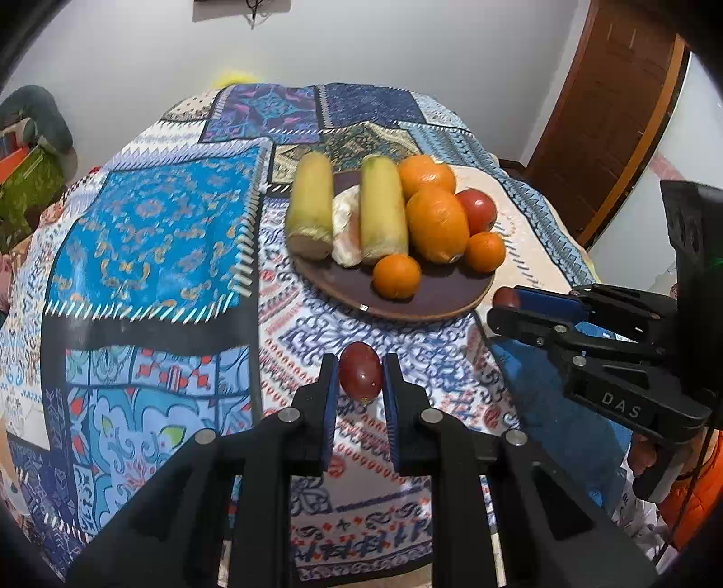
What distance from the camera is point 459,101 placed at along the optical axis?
50.42 inches

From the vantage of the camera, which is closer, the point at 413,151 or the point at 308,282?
the point at 308,282

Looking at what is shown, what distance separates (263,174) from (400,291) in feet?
0.706

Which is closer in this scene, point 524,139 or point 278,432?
point 278,432

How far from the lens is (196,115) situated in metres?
0.332

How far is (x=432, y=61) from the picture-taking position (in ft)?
3.393

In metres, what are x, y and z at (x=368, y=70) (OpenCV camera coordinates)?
(0.028, -1.048, 1.013)

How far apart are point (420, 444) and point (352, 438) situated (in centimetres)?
9.0

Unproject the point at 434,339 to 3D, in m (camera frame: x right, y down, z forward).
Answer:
(0.052, 0.034, 0.196)

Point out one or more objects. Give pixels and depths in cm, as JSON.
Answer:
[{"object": "patchwork-clothed tabletop", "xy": [149, 235], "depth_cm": 19.4}]

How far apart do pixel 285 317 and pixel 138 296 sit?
0.415 feet

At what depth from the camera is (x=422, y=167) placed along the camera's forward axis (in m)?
0.240

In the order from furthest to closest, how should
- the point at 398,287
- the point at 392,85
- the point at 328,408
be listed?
the point at 392,85
the point at 398,287
the point at 328,408

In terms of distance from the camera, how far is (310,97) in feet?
1.494

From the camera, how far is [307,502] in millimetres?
114

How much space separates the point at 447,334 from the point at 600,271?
133.9 cm

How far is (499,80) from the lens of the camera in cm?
118.6

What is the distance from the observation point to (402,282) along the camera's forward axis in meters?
0.186
